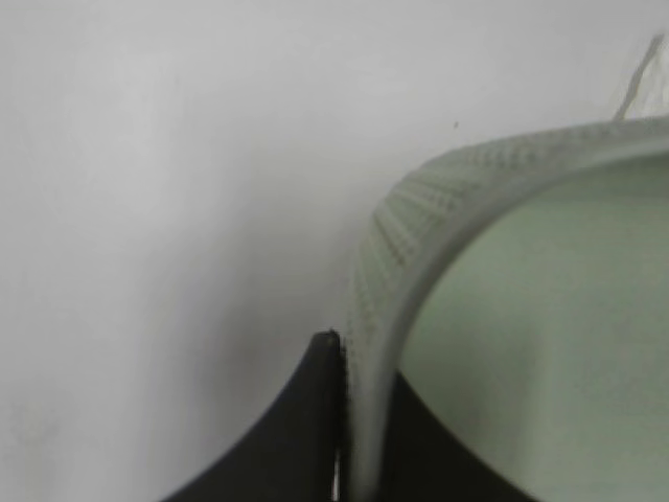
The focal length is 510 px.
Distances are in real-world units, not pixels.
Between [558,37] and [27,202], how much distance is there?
0.894 ft

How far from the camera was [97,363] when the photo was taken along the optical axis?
0.826 feet

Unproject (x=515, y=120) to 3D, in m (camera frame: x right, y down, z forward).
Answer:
(0.094, -0.061, 0.273)

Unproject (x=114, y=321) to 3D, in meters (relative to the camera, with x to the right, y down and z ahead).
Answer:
(-0.108, 0.041, 0.250)

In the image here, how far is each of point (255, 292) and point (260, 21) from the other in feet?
0.43

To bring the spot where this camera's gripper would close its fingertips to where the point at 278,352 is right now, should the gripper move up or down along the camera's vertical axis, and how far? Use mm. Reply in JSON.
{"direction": "down", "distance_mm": 28}

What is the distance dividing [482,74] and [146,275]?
0.645 feet

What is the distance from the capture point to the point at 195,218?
0.25 metres

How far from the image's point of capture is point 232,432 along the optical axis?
10.61 inches

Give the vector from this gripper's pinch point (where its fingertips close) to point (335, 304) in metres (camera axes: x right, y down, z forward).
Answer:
(-0.004, 0.003, 0.148)

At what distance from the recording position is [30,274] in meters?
0.24

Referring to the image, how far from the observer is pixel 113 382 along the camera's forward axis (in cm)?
25.5

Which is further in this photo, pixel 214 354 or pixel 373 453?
pixel 214 354

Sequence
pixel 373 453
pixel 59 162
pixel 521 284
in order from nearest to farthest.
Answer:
pixel 373 453 < pixel 521 284 < pixel 59 162

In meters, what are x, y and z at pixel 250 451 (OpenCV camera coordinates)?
(-0.012, 0.030, 0.073)

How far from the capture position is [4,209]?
0.23 metres

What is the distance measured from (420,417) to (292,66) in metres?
0.20

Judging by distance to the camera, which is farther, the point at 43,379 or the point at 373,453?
the point at 43,379

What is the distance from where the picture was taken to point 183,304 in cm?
25.5

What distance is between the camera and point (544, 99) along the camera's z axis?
0.27m

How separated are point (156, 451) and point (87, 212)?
125mm

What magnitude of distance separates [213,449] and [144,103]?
0.580ft

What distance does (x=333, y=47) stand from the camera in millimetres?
252

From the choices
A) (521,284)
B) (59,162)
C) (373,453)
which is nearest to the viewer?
(373,453)

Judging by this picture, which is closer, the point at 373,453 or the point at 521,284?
the point at 373,453

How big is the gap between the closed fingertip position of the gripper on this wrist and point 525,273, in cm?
8.3

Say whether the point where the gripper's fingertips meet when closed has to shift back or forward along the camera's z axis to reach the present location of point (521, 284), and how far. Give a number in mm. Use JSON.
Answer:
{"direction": "forward", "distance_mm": 53}
